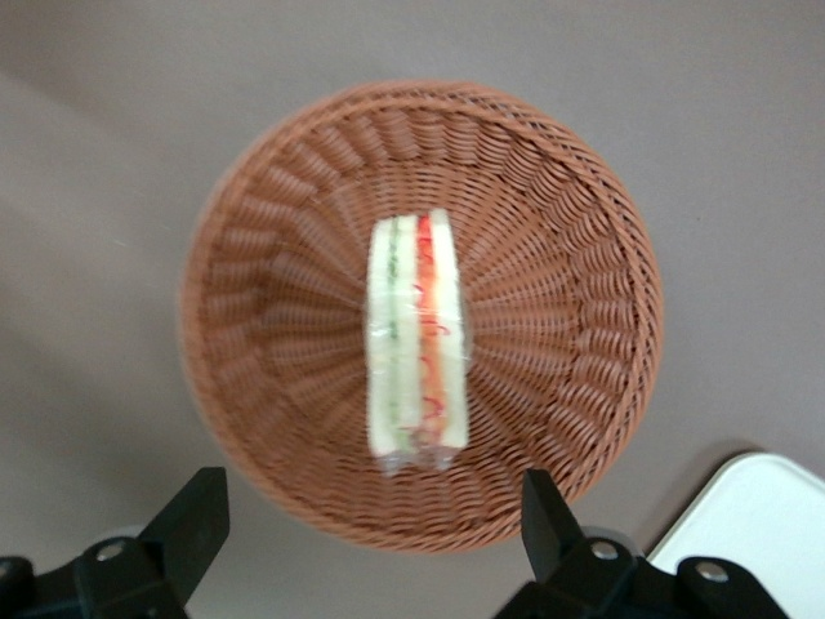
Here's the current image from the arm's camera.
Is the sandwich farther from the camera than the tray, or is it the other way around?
the tray
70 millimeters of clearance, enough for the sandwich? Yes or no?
yes
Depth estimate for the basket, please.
333 millimeters
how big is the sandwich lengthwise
138 millimeters
